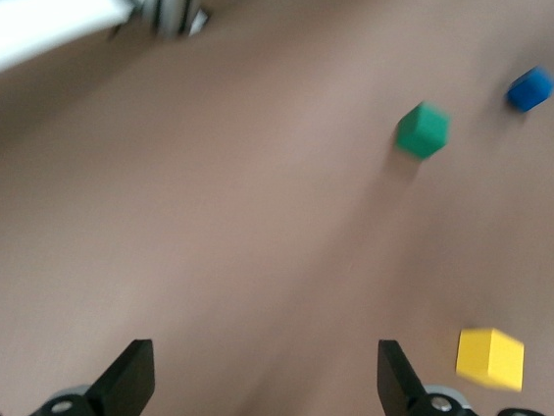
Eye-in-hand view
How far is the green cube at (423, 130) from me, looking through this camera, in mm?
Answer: 477 millimetres
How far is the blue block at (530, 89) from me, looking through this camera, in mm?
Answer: 635 millimetres
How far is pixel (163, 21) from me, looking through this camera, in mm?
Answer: 415 millimetres
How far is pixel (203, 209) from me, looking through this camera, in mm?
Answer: 390 millimetres
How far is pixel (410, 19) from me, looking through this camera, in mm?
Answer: 624 millimetres
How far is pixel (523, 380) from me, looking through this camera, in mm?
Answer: 474 millimetres
